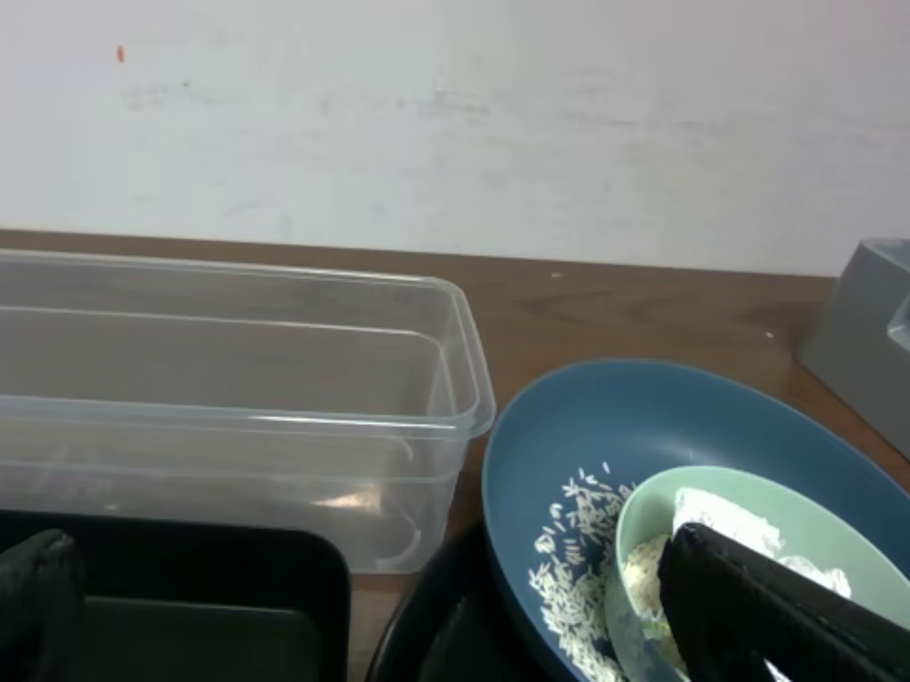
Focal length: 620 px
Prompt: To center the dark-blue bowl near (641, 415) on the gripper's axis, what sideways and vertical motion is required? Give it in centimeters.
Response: It's 14.5 centimeters to the right and 11.1 centimeters down.

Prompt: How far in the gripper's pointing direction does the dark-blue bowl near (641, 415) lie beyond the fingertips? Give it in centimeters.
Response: Around 21.2 centimeters to go.

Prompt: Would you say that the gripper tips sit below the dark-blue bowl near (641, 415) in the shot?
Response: Yes.

